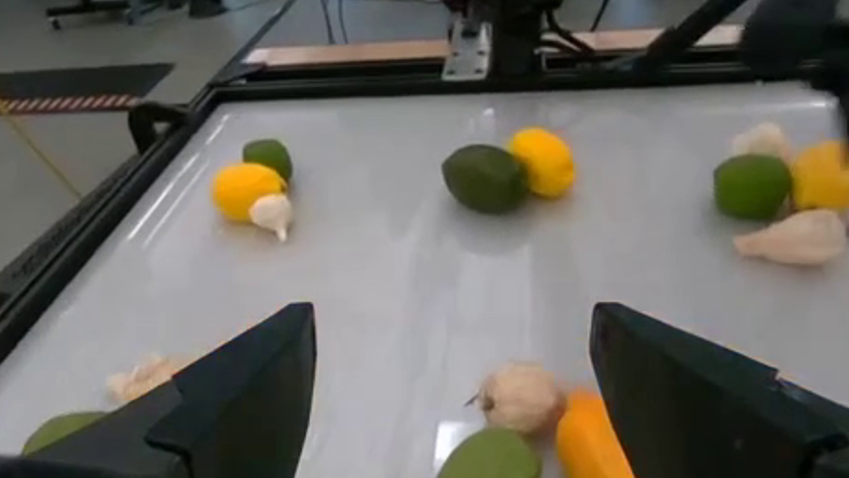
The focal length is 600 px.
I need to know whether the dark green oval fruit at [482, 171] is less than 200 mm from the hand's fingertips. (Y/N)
N

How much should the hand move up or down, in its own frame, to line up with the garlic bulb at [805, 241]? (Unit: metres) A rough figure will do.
down 0.09

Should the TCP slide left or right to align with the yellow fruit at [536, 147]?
right

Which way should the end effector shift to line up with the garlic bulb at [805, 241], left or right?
right

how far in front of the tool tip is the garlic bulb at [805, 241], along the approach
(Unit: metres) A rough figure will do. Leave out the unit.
0.28

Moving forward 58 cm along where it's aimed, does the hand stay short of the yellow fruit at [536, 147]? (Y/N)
N

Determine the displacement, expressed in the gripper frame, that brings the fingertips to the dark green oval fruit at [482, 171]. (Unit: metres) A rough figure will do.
right 0.05, down 0.06, forward 0.37

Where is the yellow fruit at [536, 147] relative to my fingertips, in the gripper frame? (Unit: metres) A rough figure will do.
right 0.10, down 0.05, forward 0.40

